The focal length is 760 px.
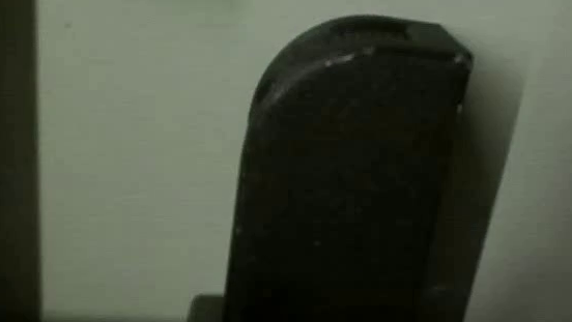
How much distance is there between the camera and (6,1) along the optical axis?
0.646ft

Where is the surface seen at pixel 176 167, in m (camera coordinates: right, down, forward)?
(-0.030, 0.002, 0.210)

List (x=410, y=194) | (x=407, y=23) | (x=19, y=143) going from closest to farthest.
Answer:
(x=410, y=194) < (x=407, y=23) < (x=19, y=143)

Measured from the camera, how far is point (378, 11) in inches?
7.76

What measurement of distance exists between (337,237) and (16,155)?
0.319ft

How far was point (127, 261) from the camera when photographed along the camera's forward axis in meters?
0.219

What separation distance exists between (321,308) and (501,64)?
3.19 inches

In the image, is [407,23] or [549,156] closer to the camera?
[407,23]

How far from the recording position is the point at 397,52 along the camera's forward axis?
0.507 feet

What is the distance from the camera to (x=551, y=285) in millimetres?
221

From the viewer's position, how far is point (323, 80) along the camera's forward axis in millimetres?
155

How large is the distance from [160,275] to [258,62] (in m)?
0.069

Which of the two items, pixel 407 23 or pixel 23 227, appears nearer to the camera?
pixel 407 23

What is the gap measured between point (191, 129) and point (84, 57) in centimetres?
3.3

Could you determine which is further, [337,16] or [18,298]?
[18,298]

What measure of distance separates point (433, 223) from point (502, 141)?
0.052 metres

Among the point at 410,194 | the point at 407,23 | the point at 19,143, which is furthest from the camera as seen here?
the point at 19,143

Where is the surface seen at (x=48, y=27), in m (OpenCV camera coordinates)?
(-0.061, -0.034, 0.199)

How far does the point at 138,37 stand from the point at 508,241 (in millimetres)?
117

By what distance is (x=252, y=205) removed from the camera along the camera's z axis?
16.4cm

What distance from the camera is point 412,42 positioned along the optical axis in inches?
6.27

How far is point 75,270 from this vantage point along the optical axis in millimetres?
220

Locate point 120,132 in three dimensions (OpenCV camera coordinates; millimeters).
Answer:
(-45, -8, 207)
